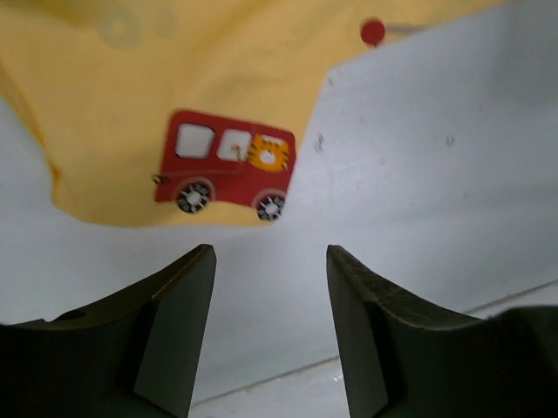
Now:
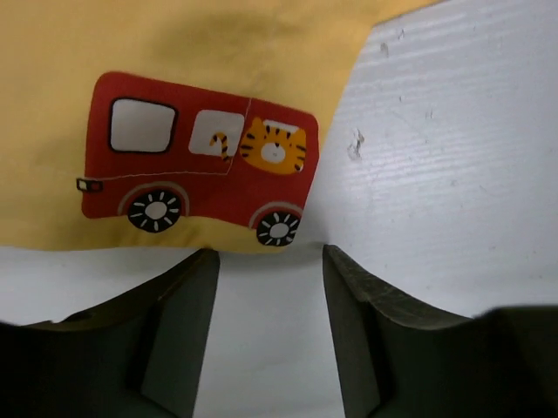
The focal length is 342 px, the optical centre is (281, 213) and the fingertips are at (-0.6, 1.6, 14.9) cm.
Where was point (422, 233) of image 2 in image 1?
[365, 197]
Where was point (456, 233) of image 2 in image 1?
[387, 196]
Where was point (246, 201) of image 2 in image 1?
[250, 189]
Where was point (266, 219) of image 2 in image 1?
[262, 201]
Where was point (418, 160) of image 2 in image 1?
[358, 149]
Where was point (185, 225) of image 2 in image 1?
[210, 208]
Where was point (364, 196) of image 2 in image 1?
[327, 176]
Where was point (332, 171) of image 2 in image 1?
[305, 161]
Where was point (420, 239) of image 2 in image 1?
[364, 201]
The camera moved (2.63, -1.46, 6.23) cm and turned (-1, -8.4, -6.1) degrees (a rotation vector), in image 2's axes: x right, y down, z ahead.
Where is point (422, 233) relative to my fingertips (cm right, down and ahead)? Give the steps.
Match in image 1: (365, 197)
Lens distortion: small
Without the rotation = (365, 197) rotated by (1, 8.4, 6.1) degrees = (422, 202)
Shift in y = 202 - 233 = -31 px
Pixels from centre = 202 - 213 = -11 px
Depth = (focal length · move down - pixels from centre · move ahead) / shift = (342 · (-1.46) - (-11) · 6.23) / (-31) = (-499.32 - (-68.53)) / (-31) = -430.79 / (-31) = 13.9 cm
Right of the camera = (x - centre x) · depth / focal length = (422 - 281) · 13.9 / 342 = 5.7 cm
Down from the camera = (y - centre y) · depth / focal length = (233 - 213) · 13.9 / 342 = 0.8 cm
From the fingertips = (right, down, depth) - fingertips = (5.7, 0.8, 13.9) - (-0.6, 1.6, 14.9) = (6.3, -0.8, -1.0) cm
Between the fingers? no
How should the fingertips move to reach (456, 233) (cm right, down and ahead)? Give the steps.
Match in image 1: (387, 196)
Lens distortion: small
Without the rotation = (387, 196) rotated by (1, 8.4, 6.1) degrees = (447, 204)
Shift in y = 204 - 233 = -29 px
Pixels from centre = 204 - 213 = -9 px
Depth = (focal length · move down - pixels from centre · move ahead) / shift = (342 · (-1.46) - (-9) · 6.23) / (-29) = (-499.32 - (-56.07)) / (-29) = -443.25 / (-29) = 15.3 cm
Right of the camera = (x - centre x) · depth / focal length = (456 - 281) · 15.3 / 342 = 7.8 cm
Down from the camera = (y - centre y) · depth / focal length = (233 - 213) · 15.3 / 342 = 0.9 cm
From the fingertips = (right, down, depth) - fingertips = (7.8, 0.9, 15.3) - (-0.6, 1.6, 14.9) = (8.4, -0.7, 0.4) cm
Between the fingers? no
